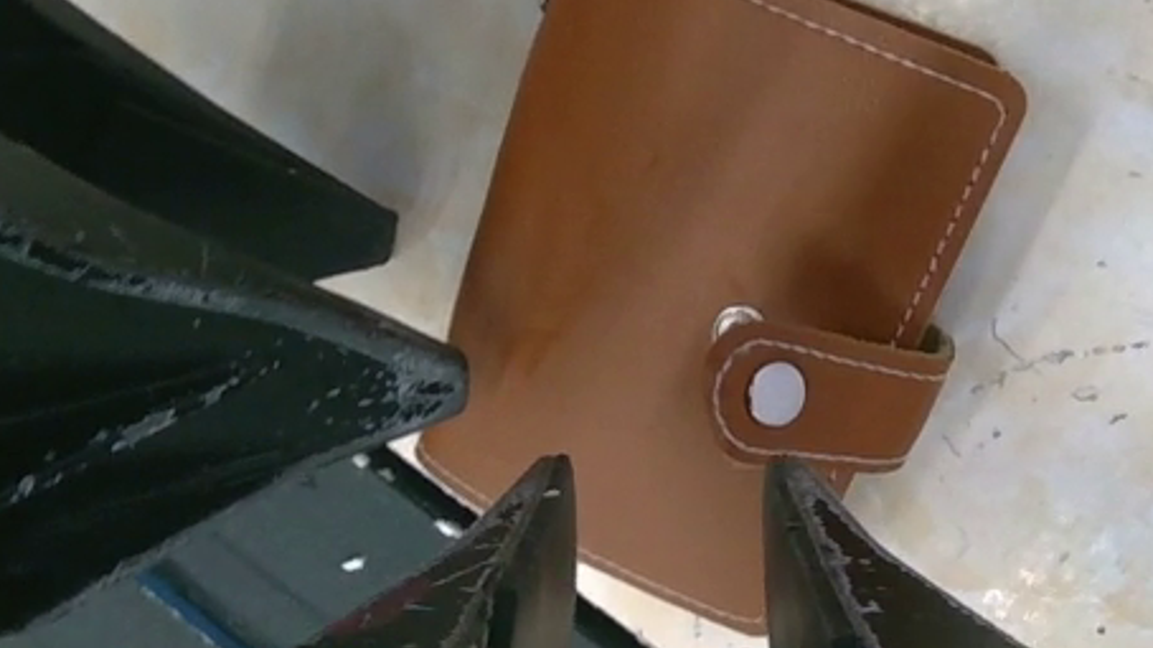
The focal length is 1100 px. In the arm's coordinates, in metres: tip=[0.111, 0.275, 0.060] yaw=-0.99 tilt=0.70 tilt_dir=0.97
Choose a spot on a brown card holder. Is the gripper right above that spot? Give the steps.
Brown card holder: at (763, 135)
Spot straight below the gripper: (708, 432)
Offset right in the image ≈ 0.004 m
Offset up in the image ≈ 0.043 m
Image right, in the arm's axes = (cos(yaw), sin(yaw)) = (cos(-0.99), sin(-0.99)) = (0.549, -0.836)
Image up, in the arm's axes = (-sin(yaw), cos(yaw)) = (0.836, 0.549)
Move = offset right * image right + offset up * image up = 0.004 * (0.549, -0.836) + 0.043 * (0.836, 0.549) = (0.038, 0.020) m
Target = tip + move = (0.111, 0.275) + (0.038, 0.020) = (0.149, 0.295) m
Distance to move = sqrt(0.038^2 + 0.020^2) = 0.043 m
Lined up (within 0.02 m)? 0.043 >= 0.02, so no
